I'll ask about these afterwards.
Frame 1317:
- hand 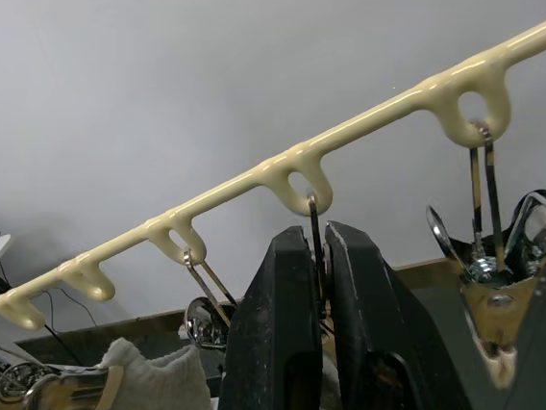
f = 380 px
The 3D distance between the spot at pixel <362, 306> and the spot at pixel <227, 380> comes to 1.0 inches.
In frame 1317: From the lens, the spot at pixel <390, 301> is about 2.7 inches away.
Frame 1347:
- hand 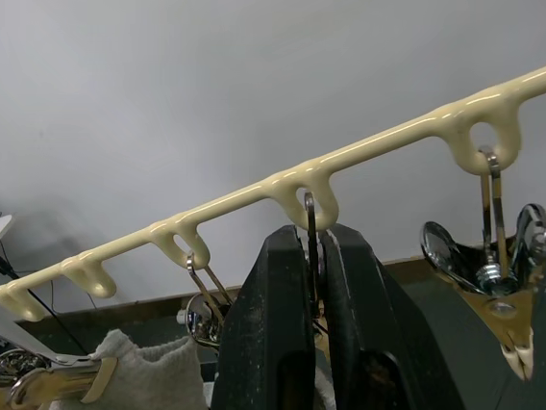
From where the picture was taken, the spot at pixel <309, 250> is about 3.8 inches away.
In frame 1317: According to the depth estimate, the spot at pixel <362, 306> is 2.6 inches from the camera.
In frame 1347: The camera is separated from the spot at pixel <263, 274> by 3.0 inches.
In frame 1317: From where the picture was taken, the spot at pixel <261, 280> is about 3.0 inches away.
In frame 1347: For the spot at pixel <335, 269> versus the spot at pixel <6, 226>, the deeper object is the spot at pixel <6, 226>.
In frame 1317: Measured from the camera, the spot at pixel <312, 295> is 2.8 inches away.
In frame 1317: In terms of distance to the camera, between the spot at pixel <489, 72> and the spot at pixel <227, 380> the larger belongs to the spot at pixel <489, 72>.
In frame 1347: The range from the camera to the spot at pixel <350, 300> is 2.7 inches.
